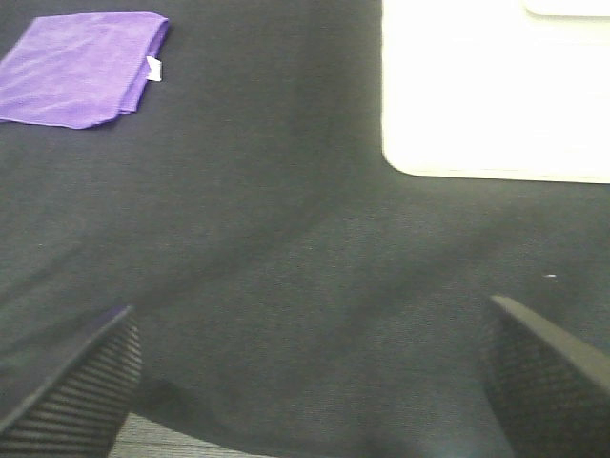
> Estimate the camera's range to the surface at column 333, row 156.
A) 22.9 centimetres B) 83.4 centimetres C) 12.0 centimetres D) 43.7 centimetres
D)
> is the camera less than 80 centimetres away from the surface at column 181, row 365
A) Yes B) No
A)
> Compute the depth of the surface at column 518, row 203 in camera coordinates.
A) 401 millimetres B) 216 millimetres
A)
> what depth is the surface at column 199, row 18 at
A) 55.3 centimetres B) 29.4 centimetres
A)
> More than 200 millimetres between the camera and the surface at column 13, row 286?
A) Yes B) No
A)
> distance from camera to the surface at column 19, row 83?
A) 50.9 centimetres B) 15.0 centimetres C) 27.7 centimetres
A)
